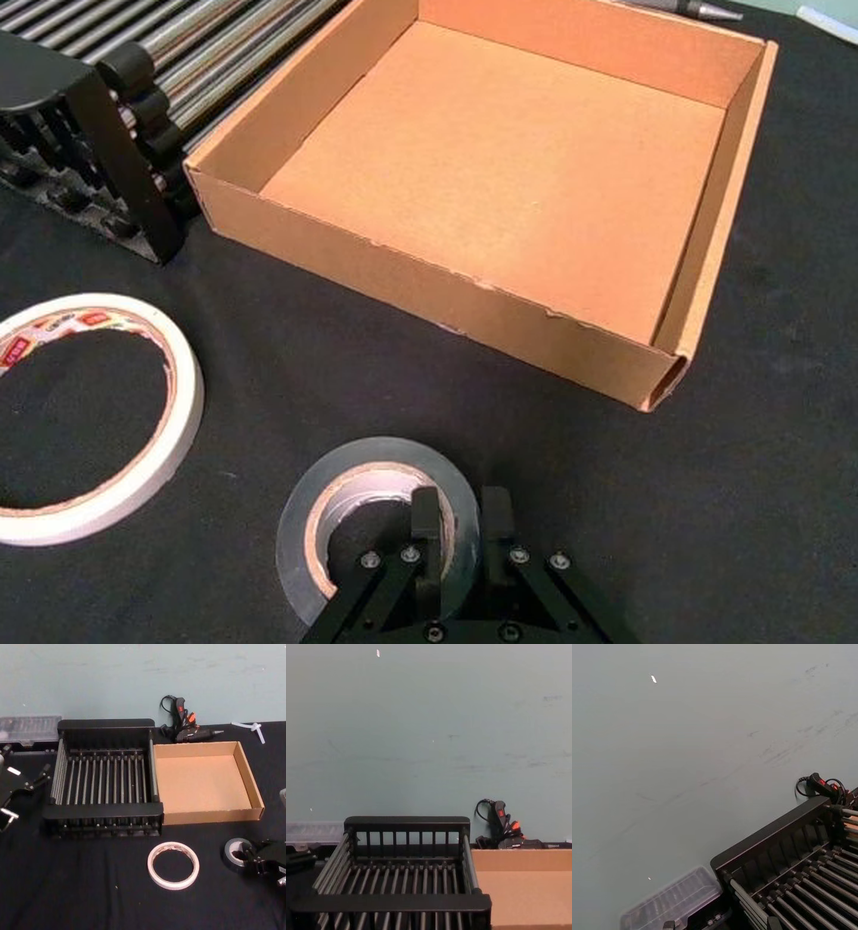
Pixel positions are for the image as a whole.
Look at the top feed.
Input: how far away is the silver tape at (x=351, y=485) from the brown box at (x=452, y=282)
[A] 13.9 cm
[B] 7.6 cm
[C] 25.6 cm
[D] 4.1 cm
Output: B
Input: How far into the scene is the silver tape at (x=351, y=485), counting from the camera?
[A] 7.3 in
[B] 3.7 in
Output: A
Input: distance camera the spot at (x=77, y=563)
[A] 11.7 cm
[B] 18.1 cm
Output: B
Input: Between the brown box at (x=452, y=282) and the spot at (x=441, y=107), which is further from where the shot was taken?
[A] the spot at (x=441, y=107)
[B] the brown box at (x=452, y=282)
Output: A
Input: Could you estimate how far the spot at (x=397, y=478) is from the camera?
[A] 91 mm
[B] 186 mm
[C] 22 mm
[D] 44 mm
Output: B
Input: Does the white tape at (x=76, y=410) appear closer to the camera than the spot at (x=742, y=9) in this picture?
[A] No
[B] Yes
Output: B
